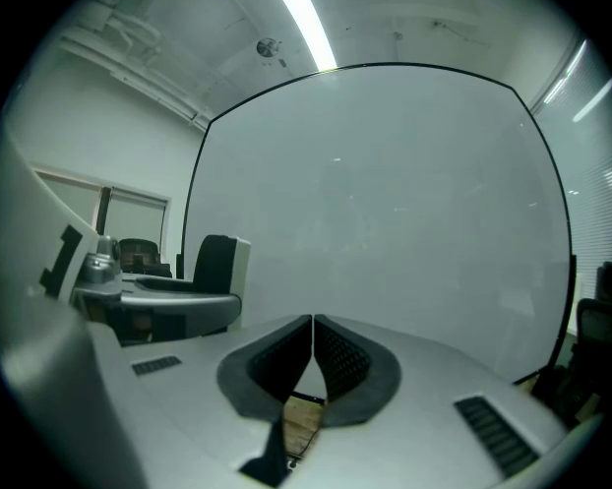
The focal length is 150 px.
### Tell me if the spot at [283, 335] is nearer to the camera than 170 mm. Return JSON.
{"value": true}

### Please report the distance between the lens and the spot at [343, 306]. [millimetres] A rough figure will do. Return JSON.
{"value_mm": 232}

### Say whether the spot at [380, 181] sits closer to the lens than the spot at [266, 286] does. Return JSON.
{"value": true}

### Quick one: depth of the spot at [239, 176] in millimetres? A rough figure will do. Return JSON.
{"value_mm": 334}

### From the camera's viewpoint, is the spot at [295, 142] closer in than the spot at [337, 346]? Return JSON.
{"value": false}

### How far is the spot at [343, 306] to the spot at [295, 142] in millimetres? A rough figure will do. Return JSON.
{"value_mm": 341}

### What's the as-the-crow-flies distance from the spot at [283, 335] to the spot at [266, 286] in millimetres? A rough figure will do. Return JSON.
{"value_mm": 225}

### How far off is the spot at [380, 181] from the spot at [239, 176] in millimetres? A rough figure will do. Return JSON.
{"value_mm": 317}

